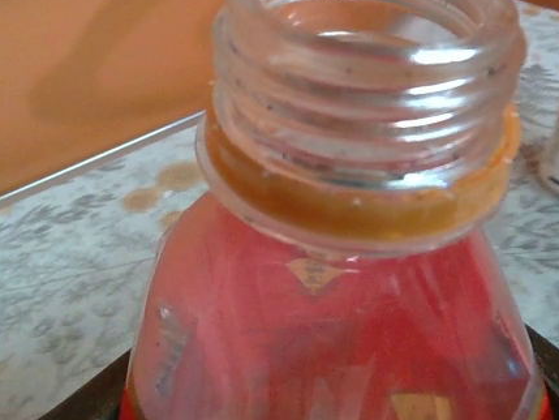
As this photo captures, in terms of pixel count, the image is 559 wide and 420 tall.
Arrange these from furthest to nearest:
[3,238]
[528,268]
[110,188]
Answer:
[110,188] → [3,238] → [528,268]

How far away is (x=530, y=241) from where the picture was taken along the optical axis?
0.357m

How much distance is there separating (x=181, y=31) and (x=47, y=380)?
33.2cm

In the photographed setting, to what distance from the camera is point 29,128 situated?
0.451m

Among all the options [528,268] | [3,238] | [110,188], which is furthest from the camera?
[110,188]

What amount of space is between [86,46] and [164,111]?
0.103 meters

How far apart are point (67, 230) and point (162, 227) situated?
0.070 m

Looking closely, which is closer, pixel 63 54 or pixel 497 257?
pixel 497 257

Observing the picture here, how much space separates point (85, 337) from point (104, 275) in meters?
0.048

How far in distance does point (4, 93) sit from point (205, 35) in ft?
0.625

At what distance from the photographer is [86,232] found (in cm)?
39.4

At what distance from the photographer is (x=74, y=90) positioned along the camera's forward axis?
46.0 cm

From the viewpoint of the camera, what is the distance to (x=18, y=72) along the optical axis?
1.392ft

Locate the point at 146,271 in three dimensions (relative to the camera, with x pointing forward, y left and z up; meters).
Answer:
(0.361, 0.089, -0.041)

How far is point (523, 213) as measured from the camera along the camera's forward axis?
1.244ft

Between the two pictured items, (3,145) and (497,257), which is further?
(3,145)

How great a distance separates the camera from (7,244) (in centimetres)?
39.0

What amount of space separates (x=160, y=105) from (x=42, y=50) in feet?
0.402

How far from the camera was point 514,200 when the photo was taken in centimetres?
39.0

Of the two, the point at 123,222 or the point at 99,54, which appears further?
the point at 99,54

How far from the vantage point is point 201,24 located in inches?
19.95

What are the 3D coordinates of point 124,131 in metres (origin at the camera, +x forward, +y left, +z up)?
(0.509, 0.150, 0.077)

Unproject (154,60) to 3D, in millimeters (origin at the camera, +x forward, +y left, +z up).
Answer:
(494, 120, 144)
